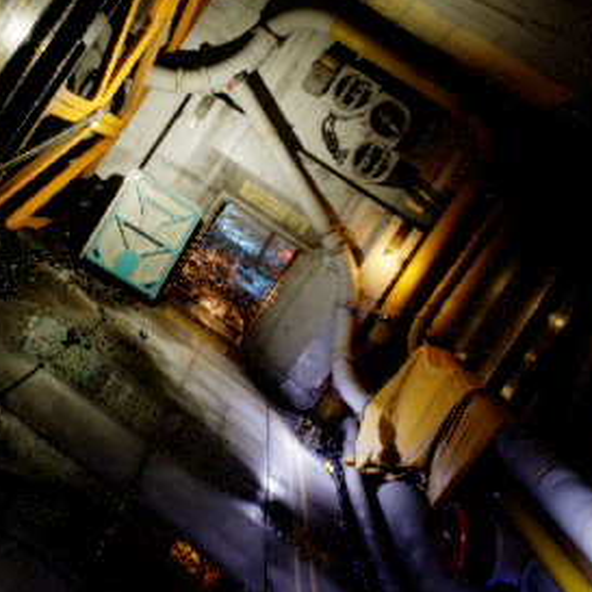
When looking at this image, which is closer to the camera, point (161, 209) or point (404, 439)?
point (404, 439)

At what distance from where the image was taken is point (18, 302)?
29.3ft

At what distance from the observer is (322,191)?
1346 centimetres

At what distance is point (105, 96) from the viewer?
35.8 feet

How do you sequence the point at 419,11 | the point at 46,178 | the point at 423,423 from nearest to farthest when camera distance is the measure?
1. the point at 423,423
2. the point at 419,11
3. the point at 46,178

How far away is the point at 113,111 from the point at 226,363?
542 cm

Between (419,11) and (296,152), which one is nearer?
(419,11)

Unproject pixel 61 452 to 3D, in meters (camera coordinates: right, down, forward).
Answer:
(-2.16, 1.36, 6.54)

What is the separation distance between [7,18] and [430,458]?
7.95 m

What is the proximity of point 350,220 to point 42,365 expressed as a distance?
7270 millimetres

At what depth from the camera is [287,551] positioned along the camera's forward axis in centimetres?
807

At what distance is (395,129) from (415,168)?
3.23 ft

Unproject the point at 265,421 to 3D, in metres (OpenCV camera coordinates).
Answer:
(-0.55, 1.85, 11.72)

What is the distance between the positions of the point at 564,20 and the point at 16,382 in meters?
8.19

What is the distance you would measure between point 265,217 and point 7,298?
20.6 feet

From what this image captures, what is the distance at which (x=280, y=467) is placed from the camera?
10.3 m

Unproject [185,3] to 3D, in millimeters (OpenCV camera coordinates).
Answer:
(-2233, -5967, 13102)

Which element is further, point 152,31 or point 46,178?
point 46,178

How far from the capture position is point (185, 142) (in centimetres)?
1309

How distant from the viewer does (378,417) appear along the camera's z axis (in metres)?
11.8

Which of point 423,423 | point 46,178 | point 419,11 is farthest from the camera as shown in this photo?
point 46,178

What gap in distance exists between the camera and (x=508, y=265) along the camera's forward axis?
43.1ft

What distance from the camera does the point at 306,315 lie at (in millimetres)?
13875
